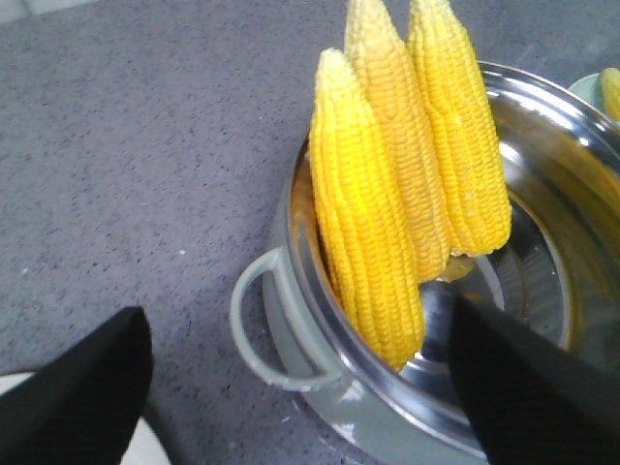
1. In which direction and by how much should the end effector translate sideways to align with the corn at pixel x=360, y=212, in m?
Right 0.033m.
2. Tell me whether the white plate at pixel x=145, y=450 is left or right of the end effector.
Left.
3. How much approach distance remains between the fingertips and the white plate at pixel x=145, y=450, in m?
0.117m.
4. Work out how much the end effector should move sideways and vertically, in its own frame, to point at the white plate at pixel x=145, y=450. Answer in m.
Left 0.089m, then down 0.166m.
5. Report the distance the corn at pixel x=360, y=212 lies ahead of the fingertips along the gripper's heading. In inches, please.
5.0in.
